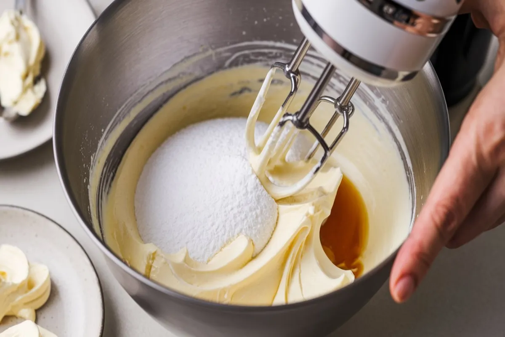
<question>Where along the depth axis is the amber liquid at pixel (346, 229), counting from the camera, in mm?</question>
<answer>Around 431 mm</answer>
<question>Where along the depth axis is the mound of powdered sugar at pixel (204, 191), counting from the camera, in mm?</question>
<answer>Around 408 mm</answer>
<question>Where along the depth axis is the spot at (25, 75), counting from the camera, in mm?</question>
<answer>Around 479 mm</answer>
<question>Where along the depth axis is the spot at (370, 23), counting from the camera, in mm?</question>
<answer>Around 288 mm</answer>
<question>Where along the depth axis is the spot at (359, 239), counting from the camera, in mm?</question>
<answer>Around 424 mm</answer>
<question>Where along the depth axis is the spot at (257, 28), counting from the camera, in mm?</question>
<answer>Around 443 mm</answer>
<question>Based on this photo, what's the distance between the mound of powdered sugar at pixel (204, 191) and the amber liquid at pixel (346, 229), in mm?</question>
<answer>Around 88 mm</answer>
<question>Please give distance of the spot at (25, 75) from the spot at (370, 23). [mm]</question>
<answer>Around 273 mm</answer>
